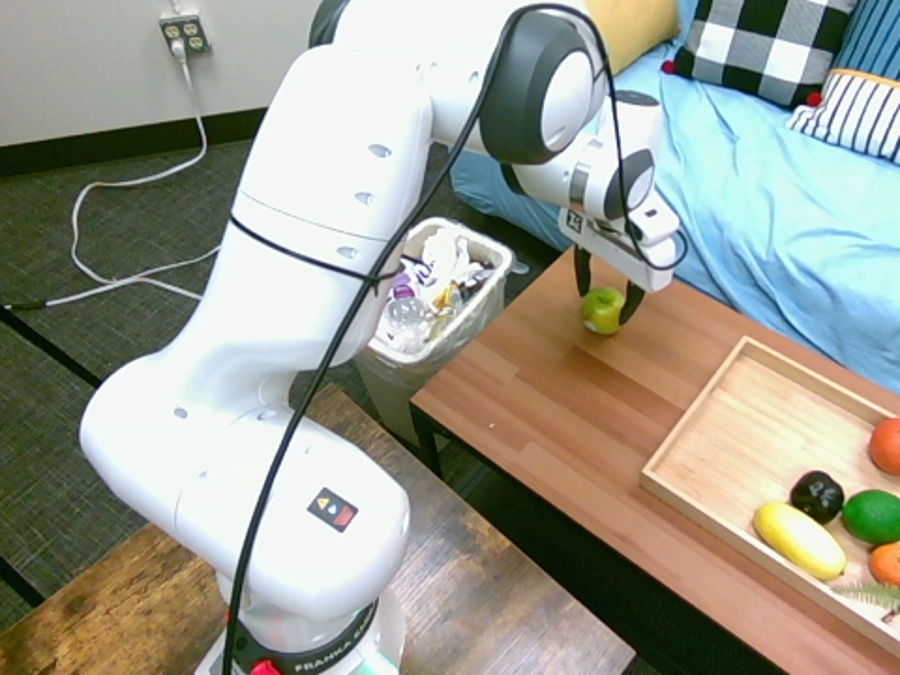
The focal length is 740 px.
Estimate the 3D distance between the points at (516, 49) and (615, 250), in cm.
59.1
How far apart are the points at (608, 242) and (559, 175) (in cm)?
19.4
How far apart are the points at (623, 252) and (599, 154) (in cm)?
19.9
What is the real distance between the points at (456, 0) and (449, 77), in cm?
5.6
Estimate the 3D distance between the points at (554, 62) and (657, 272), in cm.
55.2
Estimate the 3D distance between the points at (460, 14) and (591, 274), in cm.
68.5
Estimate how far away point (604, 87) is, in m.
0.671
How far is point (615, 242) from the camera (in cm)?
103.8
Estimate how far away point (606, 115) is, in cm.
91.7
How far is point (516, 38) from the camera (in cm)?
48.0
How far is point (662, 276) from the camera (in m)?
1.001
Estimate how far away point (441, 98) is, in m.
0.503
